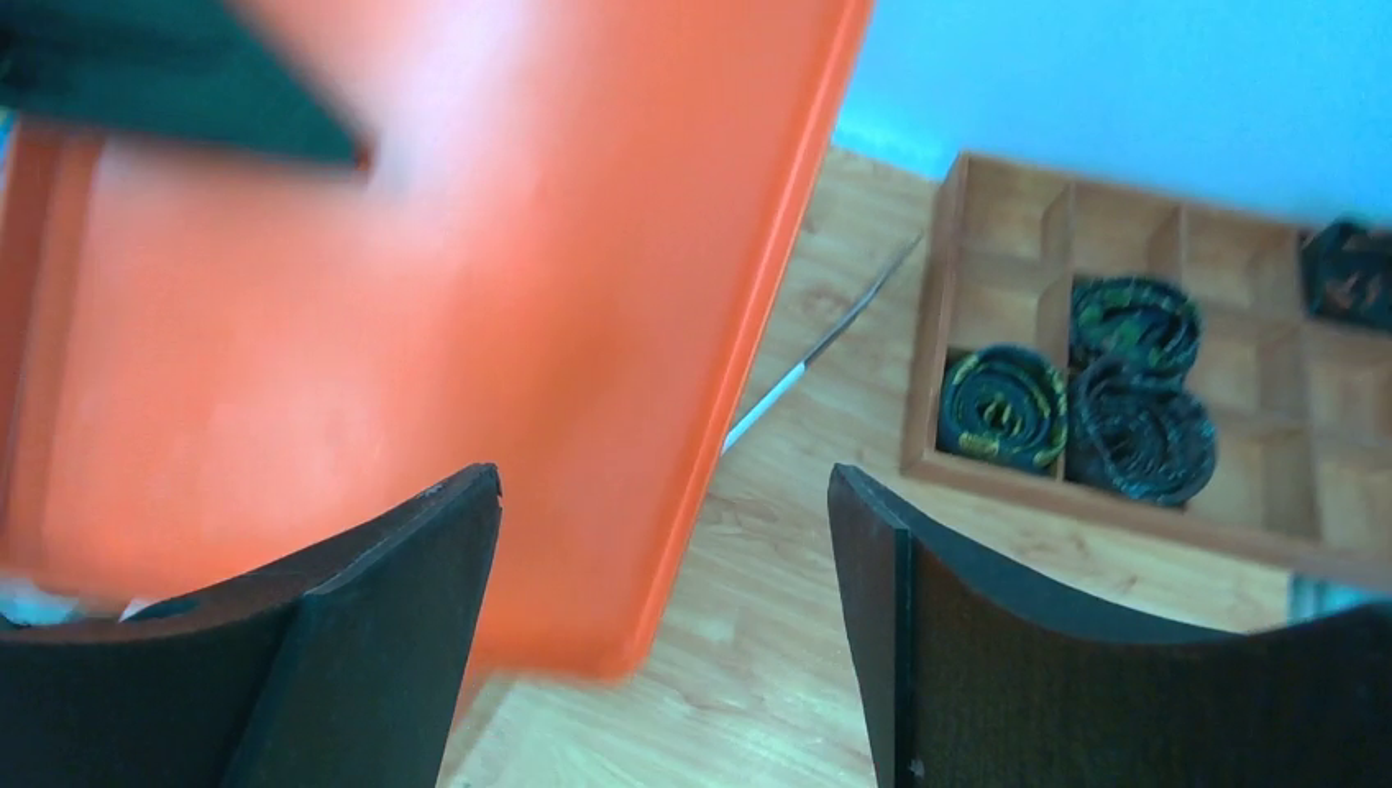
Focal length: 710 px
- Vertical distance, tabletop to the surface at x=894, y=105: 3.6 centimeters.
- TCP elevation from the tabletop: 33.2 centimeters.
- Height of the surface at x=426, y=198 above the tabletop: 31.2 centimeters.
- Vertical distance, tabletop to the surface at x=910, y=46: 9.3 centimeters.
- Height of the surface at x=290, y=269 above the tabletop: 30.4 centimeters.
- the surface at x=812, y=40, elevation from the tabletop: 32.4 centimeters.
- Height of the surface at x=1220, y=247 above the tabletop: 3.6 centimeters.
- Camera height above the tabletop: 47.7 centimeters.
